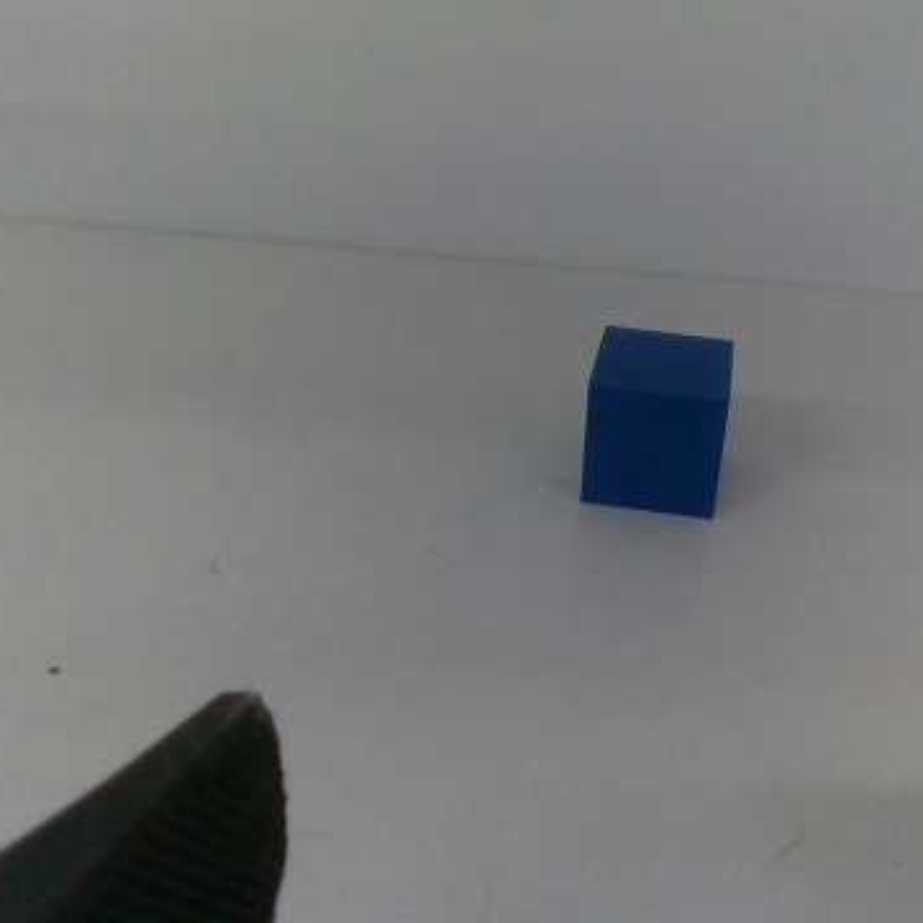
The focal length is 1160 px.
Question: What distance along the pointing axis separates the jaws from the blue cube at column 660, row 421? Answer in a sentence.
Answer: The approach-axis offset between the TCP and the blue cube at column 660, row 421 is 29.9 centimetres.

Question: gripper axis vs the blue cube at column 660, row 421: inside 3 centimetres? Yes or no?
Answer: no

